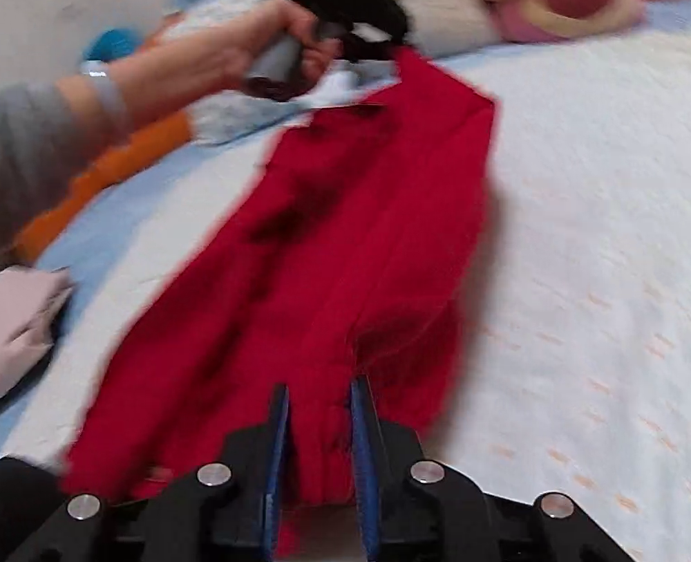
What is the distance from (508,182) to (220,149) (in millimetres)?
816

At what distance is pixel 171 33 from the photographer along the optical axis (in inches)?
38.14

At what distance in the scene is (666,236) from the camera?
0.25 metres

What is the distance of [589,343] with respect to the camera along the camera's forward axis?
0.744 feet

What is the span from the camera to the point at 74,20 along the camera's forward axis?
1.28 meters

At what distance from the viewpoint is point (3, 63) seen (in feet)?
3.67

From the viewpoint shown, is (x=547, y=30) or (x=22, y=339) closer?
(x=22, y=339)

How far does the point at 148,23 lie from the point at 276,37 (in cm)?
146.4

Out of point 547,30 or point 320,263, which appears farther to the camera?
point 547,30

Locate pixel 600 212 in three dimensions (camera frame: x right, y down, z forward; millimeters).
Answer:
(208, -55, 298)

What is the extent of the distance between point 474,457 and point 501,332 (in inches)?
3.39

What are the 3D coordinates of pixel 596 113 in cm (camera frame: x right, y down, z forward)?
(29.0, -19.0, 39.9)

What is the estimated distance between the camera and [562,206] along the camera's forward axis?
324 mm

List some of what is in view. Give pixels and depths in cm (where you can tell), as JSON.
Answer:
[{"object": "red shirt", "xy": [357, 239]}, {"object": "folded pink garment", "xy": [5, 336], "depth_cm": 51.6}]

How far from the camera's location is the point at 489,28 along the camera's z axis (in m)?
0.80

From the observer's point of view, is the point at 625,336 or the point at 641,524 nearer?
the point at 641,524

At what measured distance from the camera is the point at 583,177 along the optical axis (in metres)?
0.34

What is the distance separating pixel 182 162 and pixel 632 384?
1138 mm
